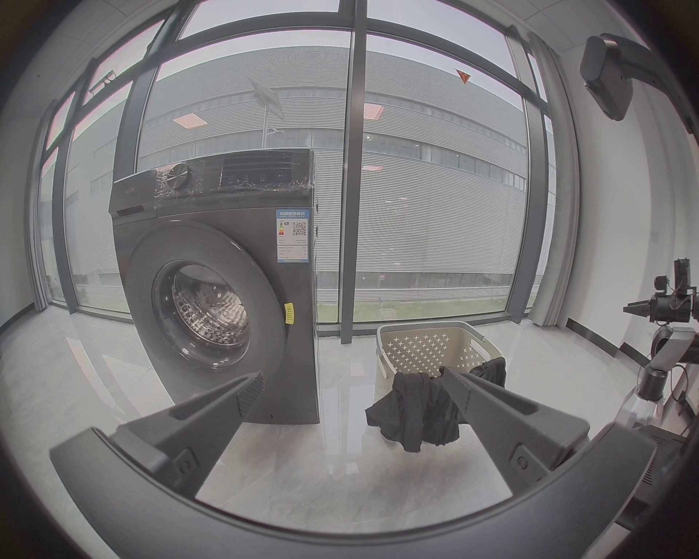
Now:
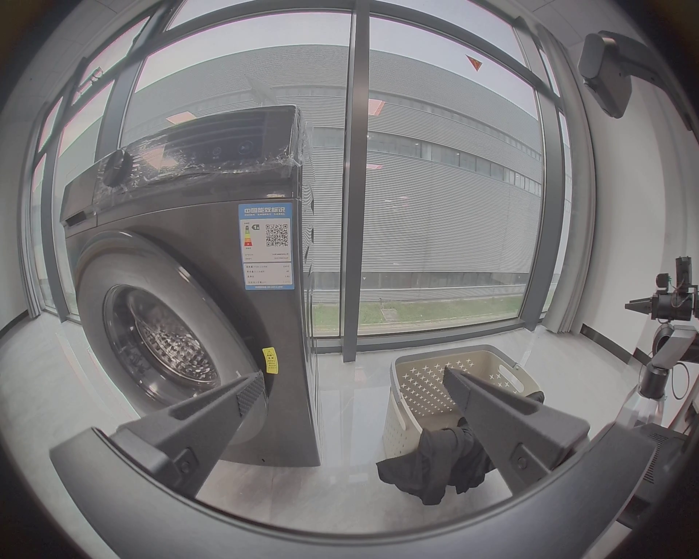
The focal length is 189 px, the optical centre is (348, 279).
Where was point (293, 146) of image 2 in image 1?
[310, 175]
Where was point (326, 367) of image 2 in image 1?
[325, 347]
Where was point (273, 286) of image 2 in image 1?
[295, 260]
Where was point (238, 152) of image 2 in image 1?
[276, 178]
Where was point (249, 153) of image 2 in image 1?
[283, 179]
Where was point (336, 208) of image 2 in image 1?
[336, 208]
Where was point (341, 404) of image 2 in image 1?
[338, 376]
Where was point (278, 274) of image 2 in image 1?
[299, 252]
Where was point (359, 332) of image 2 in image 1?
[355, 321]
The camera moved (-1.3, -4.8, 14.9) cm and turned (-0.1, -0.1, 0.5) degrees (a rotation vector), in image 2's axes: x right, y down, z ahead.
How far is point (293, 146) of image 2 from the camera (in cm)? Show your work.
Match in image 1: (310, 175)
Lens distortion: too large to triangulate
Depth by eye ~ 18.2 cm
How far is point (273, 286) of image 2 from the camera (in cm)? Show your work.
Match in image 1: (295, 260)
Lens distortion: small
Without the rotation = (295, 260) rotated by (0.1, 0.1, -0.5) degrees = (295, 260)
Shift in y = 260 - 286 = -26 px
Pixels from centre = 260 - 279 = -19 px
Depth = (focal length * move down - pixels from centre * move ahead) / shift = (189 * (-4.8) - (-19) * 14.9) / (-26) = (-907.2 - (-283.1)) / (-26) = -624.1 / (-26) = 24.0 cm
